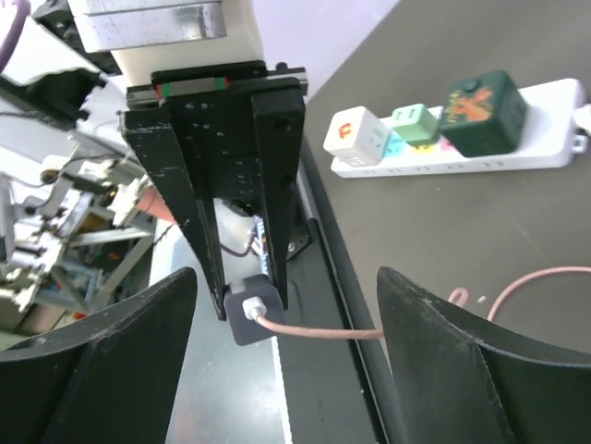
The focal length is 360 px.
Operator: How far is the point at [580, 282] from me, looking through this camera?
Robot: Close to 11.2 in.
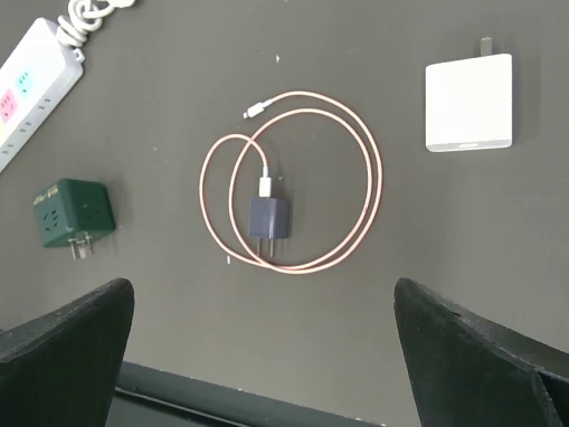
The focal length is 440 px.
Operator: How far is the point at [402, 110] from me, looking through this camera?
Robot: Close to 13.5 in.
